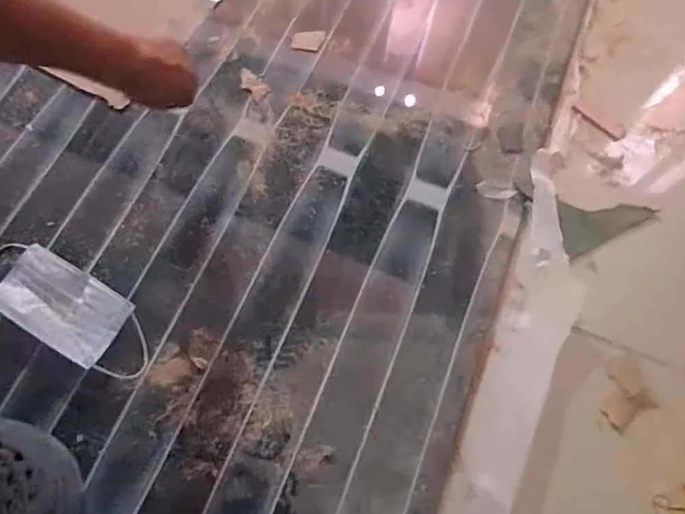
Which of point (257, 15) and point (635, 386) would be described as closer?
point (635, 386)

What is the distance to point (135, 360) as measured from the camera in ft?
1.989

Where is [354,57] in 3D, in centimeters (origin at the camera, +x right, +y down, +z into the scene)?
(1.8, -31.9, 83.8)

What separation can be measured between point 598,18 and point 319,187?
57.4 centimetres

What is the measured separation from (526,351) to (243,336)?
1.152 feet

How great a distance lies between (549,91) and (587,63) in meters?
0.098

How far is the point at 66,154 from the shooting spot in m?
0.729

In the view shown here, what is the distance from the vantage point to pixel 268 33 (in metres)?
0.833

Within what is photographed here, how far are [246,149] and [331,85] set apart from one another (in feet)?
0.562

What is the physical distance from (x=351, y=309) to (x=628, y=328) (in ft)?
1.121

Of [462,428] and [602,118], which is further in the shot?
[602,118]

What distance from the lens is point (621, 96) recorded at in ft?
2.718

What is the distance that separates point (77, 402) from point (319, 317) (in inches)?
11.80

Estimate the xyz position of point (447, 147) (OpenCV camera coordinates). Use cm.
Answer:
(14.9, -15.7, 75.7)

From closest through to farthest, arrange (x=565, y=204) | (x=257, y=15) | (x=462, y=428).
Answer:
(x=462, y=428) < (x=565, y=204) < (x=257, y=15)

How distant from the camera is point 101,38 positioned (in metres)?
0.466

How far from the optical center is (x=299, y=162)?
73.8 centimetres

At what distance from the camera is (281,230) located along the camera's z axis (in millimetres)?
688

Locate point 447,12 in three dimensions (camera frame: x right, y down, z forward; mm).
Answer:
(174, -406, 881)

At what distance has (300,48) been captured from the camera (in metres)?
0.820

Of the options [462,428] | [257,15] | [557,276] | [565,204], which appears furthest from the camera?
[257,15]

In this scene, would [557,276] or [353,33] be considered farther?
[353,33]

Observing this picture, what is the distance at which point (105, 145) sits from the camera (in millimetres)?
739
